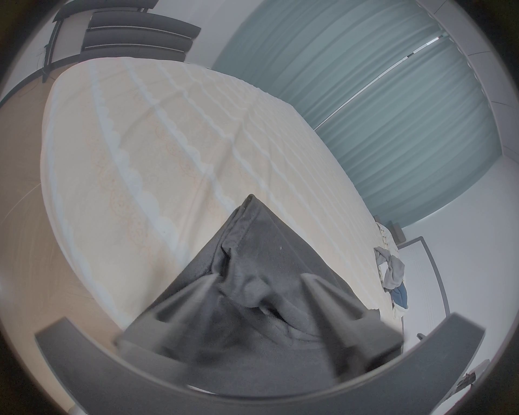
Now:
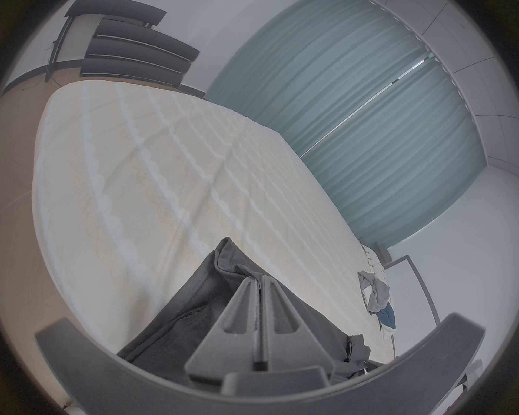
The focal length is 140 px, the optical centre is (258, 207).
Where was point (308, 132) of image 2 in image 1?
[321, 105]
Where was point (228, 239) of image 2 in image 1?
[252, 196]
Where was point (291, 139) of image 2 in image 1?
[303, 112]
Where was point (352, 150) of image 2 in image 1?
[368, 124]
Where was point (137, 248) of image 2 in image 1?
[157, 199]
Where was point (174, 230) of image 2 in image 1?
[198, 183]
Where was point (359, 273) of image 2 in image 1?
[375, 249]
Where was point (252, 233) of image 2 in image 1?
[277, 193]
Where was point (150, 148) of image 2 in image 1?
[166, 108]
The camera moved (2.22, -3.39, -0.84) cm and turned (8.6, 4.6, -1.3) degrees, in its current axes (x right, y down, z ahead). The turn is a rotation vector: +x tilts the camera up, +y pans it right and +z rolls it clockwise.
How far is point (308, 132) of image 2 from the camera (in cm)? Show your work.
In image 1: (321, 105)
Lens distortion: too large to triangulate
Depth: about 137.5 cm
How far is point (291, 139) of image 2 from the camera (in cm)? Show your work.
In image 1: (303, 112)
Lens distortion: too large to triangulate
Depth: about 147.4 cm
